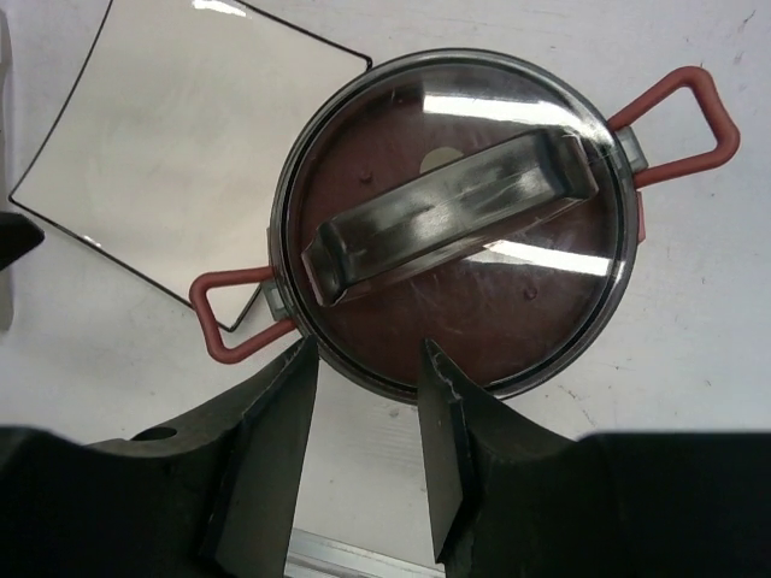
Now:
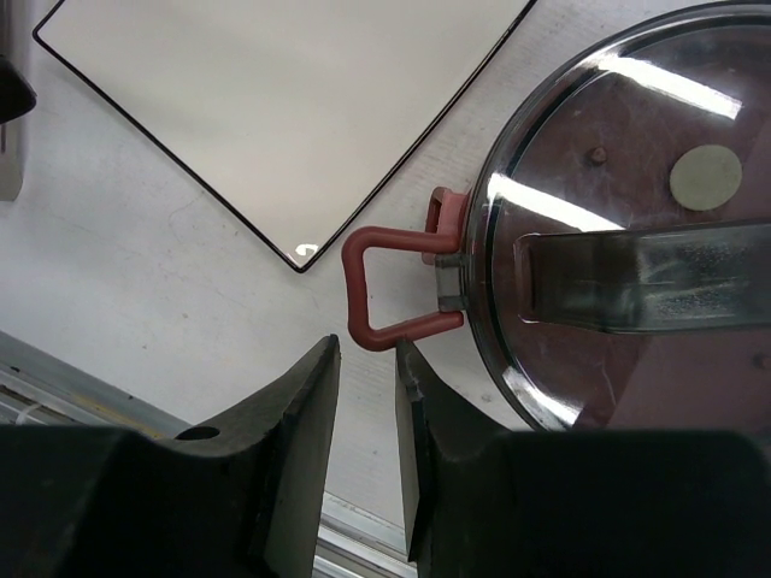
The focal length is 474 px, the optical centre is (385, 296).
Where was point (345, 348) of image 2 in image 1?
hidden
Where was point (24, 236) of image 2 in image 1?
[19, 356]
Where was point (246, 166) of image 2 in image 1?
[181, 259]
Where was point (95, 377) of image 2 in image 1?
hidden
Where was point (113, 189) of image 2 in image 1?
[83, 302]
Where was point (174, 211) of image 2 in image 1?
[132, 308]
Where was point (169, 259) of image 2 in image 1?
[133, 348]
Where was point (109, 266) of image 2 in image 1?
[87, 366]
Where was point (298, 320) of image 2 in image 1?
[244, 376]
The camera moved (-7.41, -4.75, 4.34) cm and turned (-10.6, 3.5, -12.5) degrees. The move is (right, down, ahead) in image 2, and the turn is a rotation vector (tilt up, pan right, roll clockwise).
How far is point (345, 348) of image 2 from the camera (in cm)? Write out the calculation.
In image 1: hidden, so can't triangulate
Estimated depth ≈ 30.5 cm
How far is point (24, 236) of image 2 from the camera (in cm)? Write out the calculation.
In image 1: (19, 356)
Lens distortion: small
Corrected for the turn = (19, 356) rotated by (10.6, -3.5, 12.5) degrees = (-28, 181)
Disparity in y = 181 - 236 = -55 px
Pixels from centre = 181 - 296 = -115 px
Depth = (focal length · move down - pixels from centre · move ahead) / disparity = (474 · (-4.75) - (-115) · 4.34) / (-55) = (-2251.5 - (-499.1)) / (-55) = -1752.4 / (-55) = 31.9 cm
